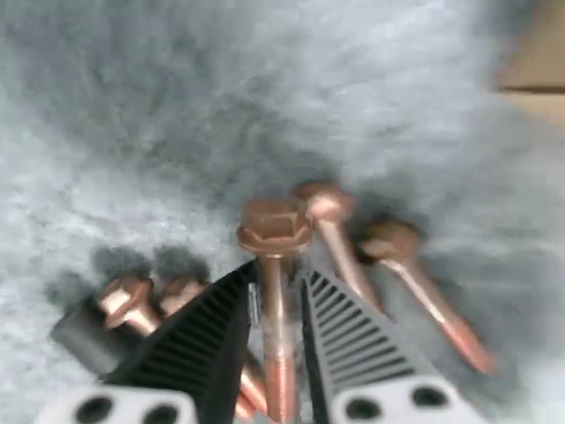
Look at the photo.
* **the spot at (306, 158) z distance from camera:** 13.5 centimeters
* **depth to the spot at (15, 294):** 14.5 centimeters
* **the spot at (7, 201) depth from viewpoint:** 13.4 centimeters
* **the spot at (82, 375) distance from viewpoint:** 15.7 centimeters
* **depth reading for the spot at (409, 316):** 15.7 centimeters
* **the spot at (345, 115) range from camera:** 13.1 centimeters
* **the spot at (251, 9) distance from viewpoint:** 11.9 centimeters
